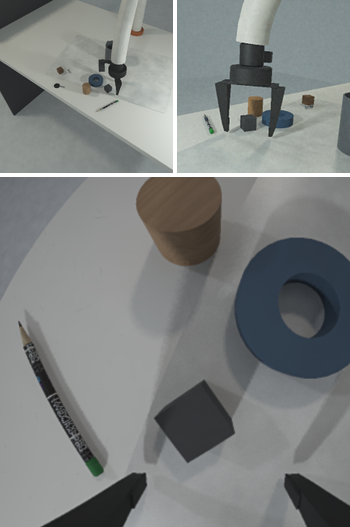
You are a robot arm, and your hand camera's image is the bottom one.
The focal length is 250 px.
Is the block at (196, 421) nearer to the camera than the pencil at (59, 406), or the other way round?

The block.

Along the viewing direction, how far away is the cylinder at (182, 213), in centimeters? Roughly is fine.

Depth: 9 cm.

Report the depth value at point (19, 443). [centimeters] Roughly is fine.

About 16 cm from the camera.

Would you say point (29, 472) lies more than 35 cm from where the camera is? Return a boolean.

False

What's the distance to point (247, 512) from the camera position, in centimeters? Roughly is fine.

13 cm, roughly.

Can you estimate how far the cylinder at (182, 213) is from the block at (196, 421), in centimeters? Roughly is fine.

approx 9 cm

